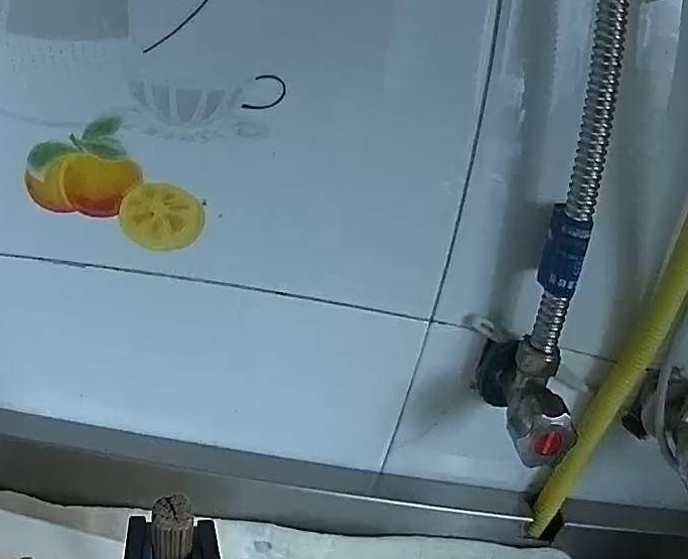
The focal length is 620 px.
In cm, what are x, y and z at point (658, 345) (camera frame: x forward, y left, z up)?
(33.5, -19.0, -3.0)

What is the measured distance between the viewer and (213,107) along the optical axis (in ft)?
0.98

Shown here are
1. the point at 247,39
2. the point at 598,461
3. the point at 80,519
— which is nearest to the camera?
the point at 247,39

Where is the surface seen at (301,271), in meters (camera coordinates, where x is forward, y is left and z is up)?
(0.333, 0.023, 0.004)

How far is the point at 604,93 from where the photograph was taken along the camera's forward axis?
26.8 cm

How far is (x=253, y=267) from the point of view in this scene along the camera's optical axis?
33.0 cm

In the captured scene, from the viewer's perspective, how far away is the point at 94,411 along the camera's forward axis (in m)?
0.35

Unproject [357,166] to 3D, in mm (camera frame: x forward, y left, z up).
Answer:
(315, -8, 57)

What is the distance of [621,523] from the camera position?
0.40m

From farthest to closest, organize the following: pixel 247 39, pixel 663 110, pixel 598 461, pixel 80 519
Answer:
1. pixel 598 461
2. pixel 80 519
3. pixel 663 110
4. pixel 247 39

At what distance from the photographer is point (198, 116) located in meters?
0.30

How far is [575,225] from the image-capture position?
0.29 meters

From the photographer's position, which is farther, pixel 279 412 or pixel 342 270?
pixel 279 412

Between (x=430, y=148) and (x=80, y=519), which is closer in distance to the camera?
(x=430, y=148)

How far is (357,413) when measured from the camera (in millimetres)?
370

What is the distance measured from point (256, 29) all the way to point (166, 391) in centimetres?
21.3

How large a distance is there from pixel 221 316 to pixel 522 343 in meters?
0.17

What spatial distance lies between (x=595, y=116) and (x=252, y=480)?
0.28 meters

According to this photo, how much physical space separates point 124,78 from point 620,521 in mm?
424

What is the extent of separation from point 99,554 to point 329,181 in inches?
8.40

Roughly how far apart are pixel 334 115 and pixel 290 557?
259 millimetres

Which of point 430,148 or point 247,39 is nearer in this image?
point 247,39

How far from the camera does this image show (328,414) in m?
0.37
